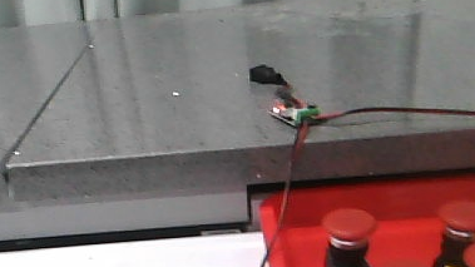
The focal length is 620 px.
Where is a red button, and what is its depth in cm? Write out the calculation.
Location: (349, 225)
Opposite edges: (322, 225), (376, 225)
Span in the image = 376 − 322 = 54 px
True span ≈ 3.7 cm
Depth = focal length × true span ÷ span in the image = 620 × 3.7 ÷ 54 = 42.5 cm
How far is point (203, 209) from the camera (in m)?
0.591
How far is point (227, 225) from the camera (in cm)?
60.0
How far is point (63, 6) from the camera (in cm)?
111.0
